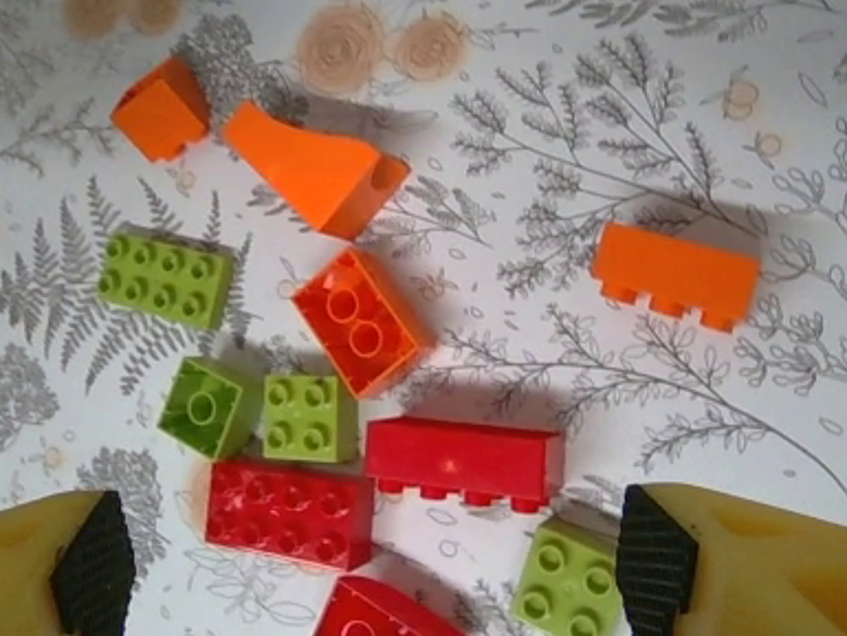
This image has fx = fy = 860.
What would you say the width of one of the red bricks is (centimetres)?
3.2
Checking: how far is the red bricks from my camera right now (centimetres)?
32.1
